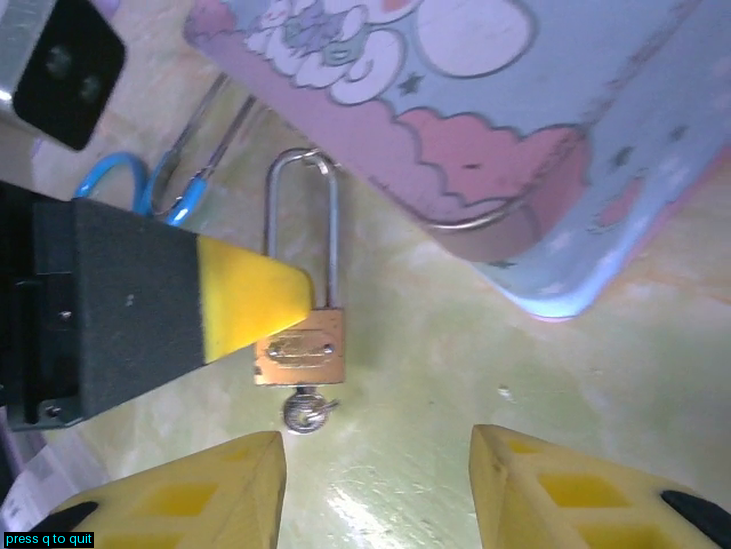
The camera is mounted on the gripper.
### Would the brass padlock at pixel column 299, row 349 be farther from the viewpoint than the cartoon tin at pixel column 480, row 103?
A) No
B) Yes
B

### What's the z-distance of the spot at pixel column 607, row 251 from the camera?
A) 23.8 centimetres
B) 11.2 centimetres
B

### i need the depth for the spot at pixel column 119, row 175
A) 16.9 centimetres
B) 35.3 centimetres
B

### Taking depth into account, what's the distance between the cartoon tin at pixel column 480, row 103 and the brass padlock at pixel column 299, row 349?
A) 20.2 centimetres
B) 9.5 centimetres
B

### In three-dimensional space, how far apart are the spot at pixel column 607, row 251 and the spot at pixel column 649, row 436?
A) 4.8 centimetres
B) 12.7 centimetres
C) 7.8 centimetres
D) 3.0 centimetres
A

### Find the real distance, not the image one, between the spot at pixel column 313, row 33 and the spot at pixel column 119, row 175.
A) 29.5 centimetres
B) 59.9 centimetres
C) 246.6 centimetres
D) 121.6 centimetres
A

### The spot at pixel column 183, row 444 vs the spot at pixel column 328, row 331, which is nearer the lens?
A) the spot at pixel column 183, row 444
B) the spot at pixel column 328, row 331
B

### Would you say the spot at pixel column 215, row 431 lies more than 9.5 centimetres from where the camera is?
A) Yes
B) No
A

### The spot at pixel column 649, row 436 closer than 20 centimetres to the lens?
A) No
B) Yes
B

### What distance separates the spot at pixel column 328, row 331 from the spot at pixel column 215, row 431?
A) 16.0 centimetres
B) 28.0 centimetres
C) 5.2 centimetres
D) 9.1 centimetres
D

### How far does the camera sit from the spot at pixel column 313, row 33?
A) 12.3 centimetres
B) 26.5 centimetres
A

